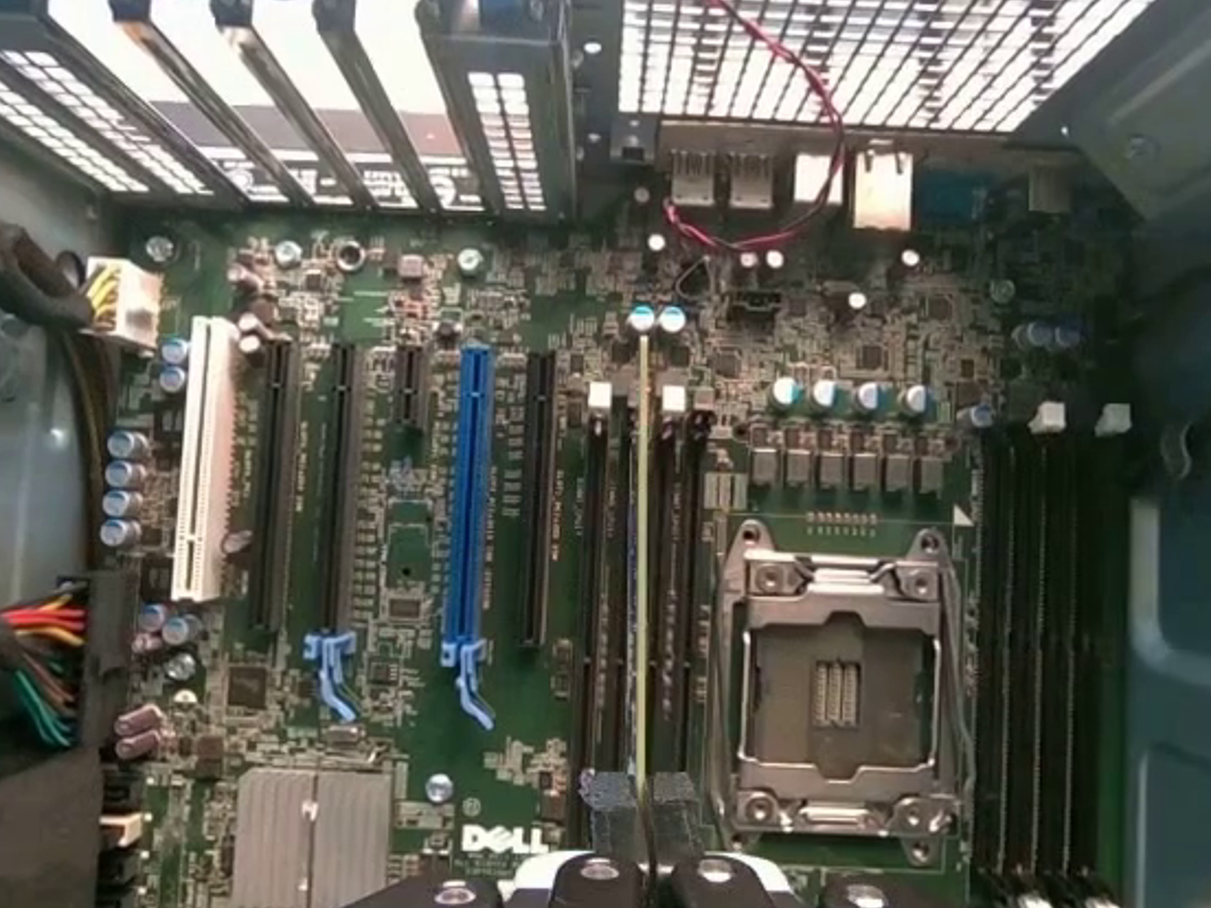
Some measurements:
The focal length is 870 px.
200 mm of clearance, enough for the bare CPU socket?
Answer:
Yes
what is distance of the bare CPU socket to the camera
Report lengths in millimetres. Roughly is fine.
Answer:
267 mm
